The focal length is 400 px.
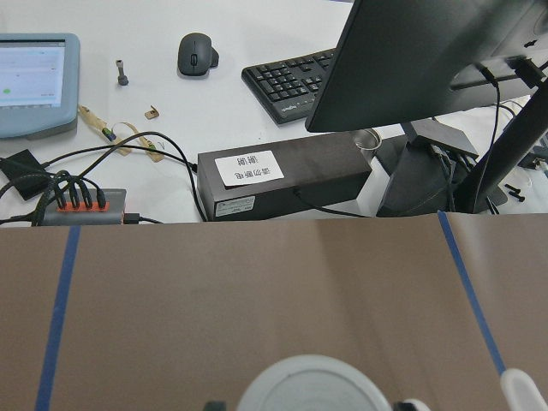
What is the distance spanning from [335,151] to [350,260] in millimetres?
196

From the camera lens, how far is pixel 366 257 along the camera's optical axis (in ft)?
1.389

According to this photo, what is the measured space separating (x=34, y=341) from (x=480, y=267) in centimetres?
44.3

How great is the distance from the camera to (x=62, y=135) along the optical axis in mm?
575

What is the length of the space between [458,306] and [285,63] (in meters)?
0.527

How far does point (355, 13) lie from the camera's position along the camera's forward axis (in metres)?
0.342

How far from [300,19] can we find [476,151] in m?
0.480

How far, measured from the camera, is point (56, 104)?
0.571 meters

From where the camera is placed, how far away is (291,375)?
0.211 meters

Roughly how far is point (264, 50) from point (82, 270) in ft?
1.912

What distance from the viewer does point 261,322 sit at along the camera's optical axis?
1.190ft

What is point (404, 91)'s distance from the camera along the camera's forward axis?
1.507ft

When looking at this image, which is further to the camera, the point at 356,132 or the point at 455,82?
the point at 356,132

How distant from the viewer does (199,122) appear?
2.108ft

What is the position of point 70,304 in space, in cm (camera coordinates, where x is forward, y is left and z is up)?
(34.3, 17.7, -8.7)

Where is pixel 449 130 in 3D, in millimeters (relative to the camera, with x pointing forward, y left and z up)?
(665, -294, 124)

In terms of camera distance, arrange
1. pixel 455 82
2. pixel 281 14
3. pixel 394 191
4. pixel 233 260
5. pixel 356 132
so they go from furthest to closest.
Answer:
pixel 281 14 → pixel 356 132 → pixel 394 191 → pixel 455 82 → pixel 233 260

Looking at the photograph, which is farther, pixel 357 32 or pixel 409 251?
pixel 409 251

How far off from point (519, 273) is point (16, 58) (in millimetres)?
760

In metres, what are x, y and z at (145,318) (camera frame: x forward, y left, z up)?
(0.347, 0.113, -0.100)

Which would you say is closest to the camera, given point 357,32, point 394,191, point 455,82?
point 357,32

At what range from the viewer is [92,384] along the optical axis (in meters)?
0.310
